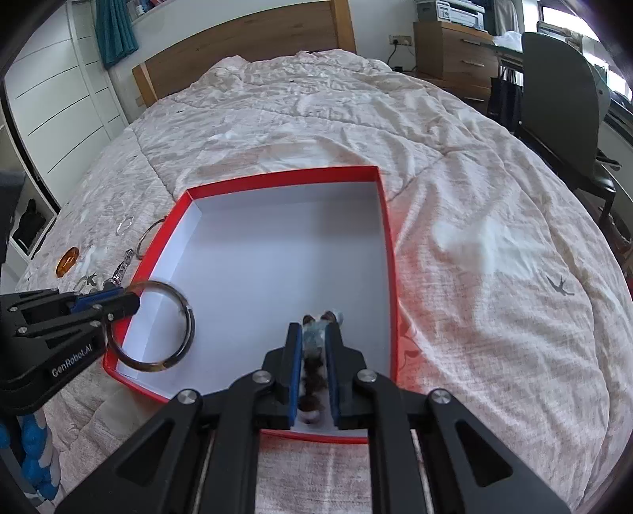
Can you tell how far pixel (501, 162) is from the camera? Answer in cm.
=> Approximately 21.8 cm.
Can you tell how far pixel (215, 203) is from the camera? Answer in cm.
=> Approximately 24.7 cm.
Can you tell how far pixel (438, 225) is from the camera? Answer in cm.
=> Approximately 18.2 cm.
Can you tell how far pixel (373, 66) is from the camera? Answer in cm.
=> Approximately 75.1 cm.
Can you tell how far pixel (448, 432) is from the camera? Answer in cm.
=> Approximately 4.8 cm.
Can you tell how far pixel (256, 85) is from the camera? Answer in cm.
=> Approximately 76.3 cm.
